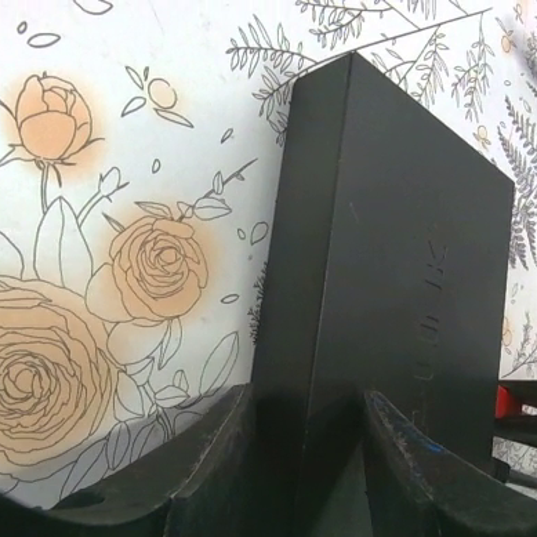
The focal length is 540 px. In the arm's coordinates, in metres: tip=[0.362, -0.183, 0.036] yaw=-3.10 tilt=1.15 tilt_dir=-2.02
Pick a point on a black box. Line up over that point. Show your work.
Black box: pixel (384, 290)
Where the gripper would land: (308, 401)
Gap right in the picture ≈ 0.018 m
Gap up in the picture ≈ 0.031 m
Picture right, in the arm's axes = (cos(yaw), sin(yaw)) = (cos(-3.10), sin(-3.10)) = (-0.999, -0.042)
Picture up, in the arm's axes = (-sin(yaw), cos(yaw)) = (0.042, -0.999)
Move = gap right × picture right + gap up × picture up = 0.018 × (-0.999, -0.042) + 0.031 × (0.042, -0.999) = (-0.017, -0.032) m
Goal = tip + move = (0.362, -0.183) + (-0.017, -0.032) = (0.345, -0.215) m
Distance to move = √((-0.017)² + (-0.032)²) = 0.036 m
Lined up to begin with (within 0.02 m)? 0.036 ≥ 0.02, so no
